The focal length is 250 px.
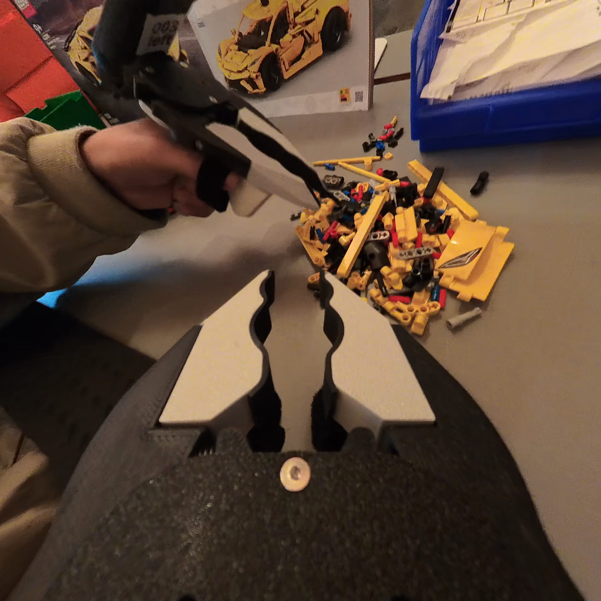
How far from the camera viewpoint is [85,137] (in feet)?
0.720

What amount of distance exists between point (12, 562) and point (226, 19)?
616 millimetres

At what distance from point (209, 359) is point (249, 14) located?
47.8 centimetres

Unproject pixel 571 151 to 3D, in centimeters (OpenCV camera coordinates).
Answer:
(24.2, -13.3, 22.5)

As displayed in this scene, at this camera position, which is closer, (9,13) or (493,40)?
(493,40)

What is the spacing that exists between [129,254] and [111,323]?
11.9cm

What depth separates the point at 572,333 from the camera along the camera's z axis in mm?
160

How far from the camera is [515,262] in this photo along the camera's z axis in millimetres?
193

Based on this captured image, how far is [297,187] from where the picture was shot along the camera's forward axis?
20.5 cm

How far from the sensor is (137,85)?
0.564 ft

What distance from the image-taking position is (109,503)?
4.9 cm

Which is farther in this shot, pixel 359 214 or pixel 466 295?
pixel 359 214

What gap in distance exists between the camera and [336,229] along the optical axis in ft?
0.810

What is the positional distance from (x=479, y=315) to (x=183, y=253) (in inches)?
12.80

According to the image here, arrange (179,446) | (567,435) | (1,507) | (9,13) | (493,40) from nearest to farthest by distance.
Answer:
(179,446)
(567,435)
(1,507)
(493,40)
(9,13)

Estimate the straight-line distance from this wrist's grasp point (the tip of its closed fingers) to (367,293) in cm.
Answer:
8.7

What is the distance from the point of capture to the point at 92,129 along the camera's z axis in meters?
0.223

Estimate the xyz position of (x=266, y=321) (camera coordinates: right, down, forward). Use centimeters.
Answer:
(-1.4, 0.9, 10.6)

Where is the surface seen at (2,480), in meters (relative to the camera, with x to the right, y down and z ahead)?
(-0.260, 0.157, 0.220)

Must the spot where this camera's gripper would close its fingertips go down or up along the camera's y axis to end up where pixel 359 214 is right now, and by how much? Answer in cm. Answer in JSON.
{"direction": "up", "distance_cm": 6.7}

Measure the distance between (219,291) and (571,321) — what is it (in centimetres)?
28.7

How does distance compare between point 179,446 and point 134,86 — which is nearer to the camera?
point 179,446

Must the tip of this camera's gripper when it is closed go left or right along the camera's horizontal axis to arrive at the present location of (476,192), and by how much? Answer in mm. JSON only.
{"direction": "right", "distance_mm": 161}

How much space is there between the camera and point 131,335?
282 millimetres

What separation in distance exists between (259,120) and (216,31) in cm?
28.3

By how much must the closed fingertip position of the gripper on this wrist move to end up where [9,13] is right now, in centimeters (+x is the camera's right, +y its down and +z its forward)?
(-72.2, -69.9, 47.5)

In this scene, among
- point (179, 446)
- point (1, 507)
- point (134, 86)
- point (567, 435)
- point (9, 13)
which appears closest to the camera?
point (179, 446)
